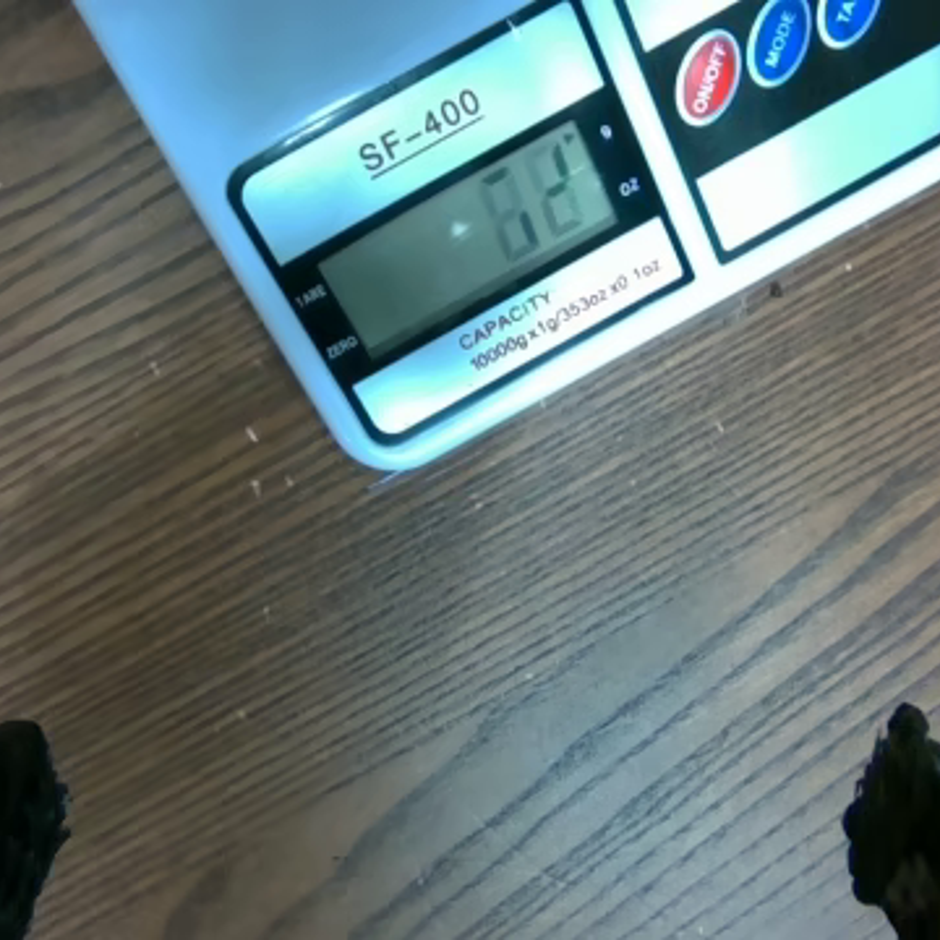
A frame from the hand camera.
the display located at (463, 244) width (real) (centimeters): 1.9
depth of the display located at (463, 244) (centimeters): 15.0
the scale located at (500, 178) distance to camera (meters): 0.148
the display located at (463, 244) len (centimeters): 5.1
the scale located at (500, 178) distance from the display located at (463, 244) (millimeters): 13
